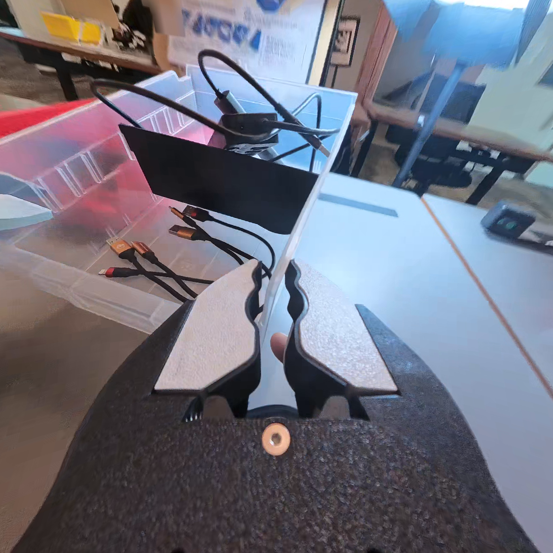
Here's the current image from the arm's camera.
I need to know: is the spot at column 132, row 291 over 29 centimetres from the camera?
nope
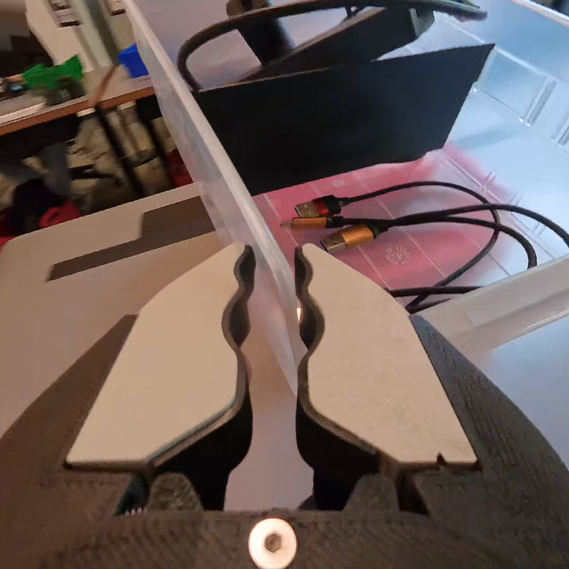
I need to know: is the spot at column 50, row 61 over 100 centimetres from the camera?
yep
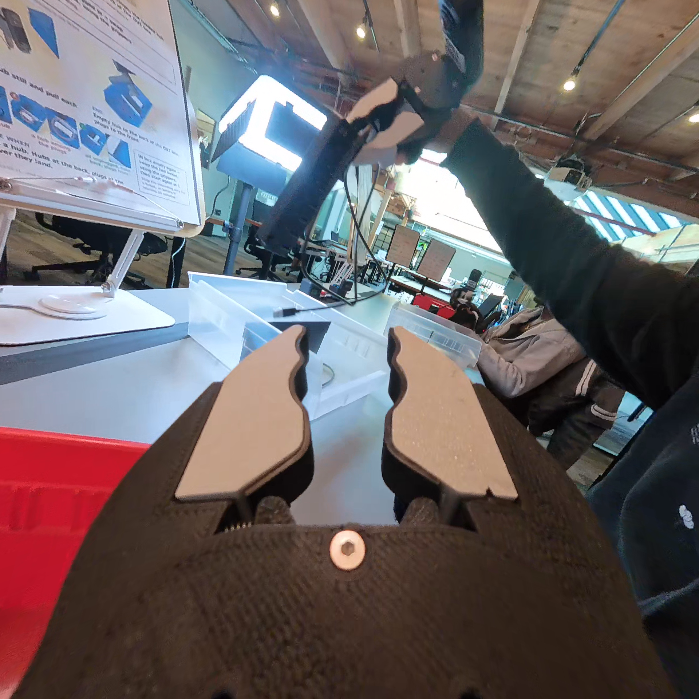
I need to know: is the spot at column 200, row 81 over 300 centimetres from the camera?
yep
